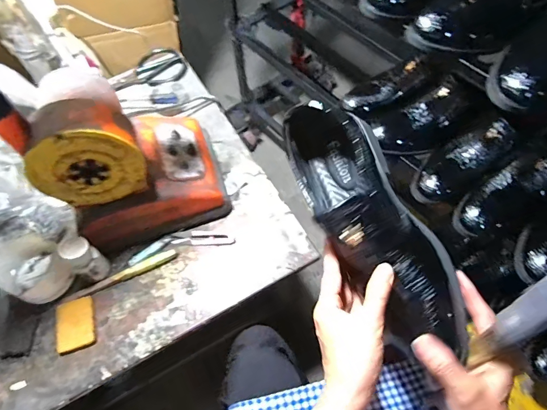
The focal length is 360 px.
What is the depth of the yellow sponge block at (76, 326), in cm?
51.9
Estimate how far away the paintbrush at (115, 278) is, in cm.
55.1
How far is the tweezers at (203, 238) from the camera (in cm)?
58.5
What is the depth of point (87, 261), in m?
0.508
